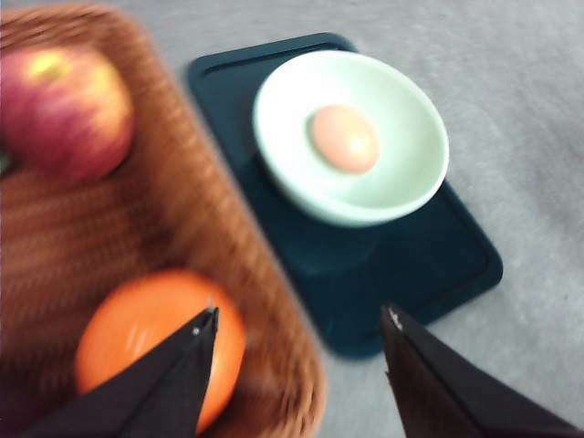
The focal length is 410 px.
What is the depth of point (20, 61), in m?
0.223
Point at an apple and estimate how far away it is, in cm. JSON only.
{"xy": [67, 113], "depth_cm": 21.7}
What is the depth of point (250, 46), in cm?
37.8
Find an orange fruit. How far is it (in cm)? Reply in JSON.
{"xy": [151, 306], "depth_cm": 19.3}
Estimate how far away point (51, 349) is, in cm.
22.6
